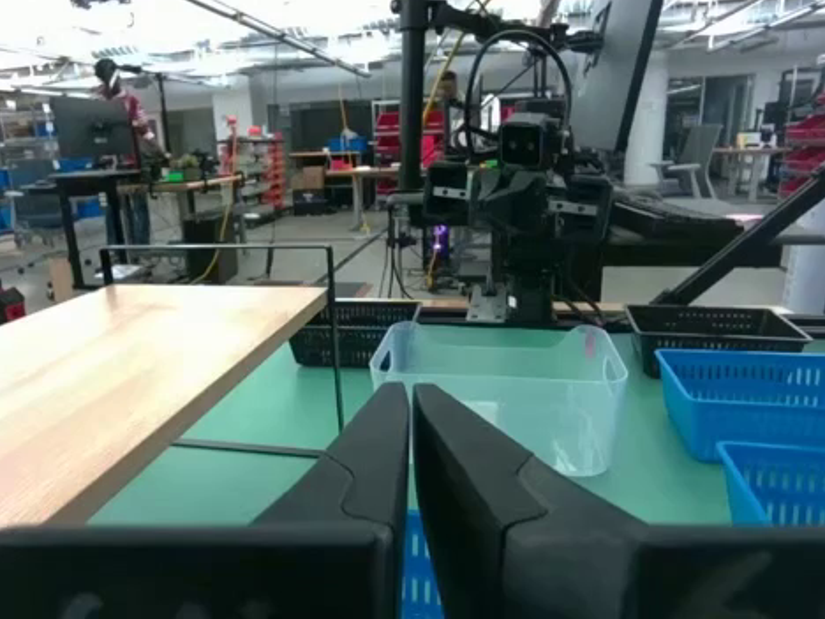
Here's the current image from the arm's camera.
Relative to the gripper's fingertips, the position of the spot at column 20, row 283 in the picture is higher.
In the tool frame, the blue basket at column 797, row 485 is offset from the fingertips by 26.0 centimeters right, 16.7 centimeters down and 19.4 centimeters forward.
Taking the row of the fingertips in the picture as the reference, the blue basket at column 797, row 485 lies below it.
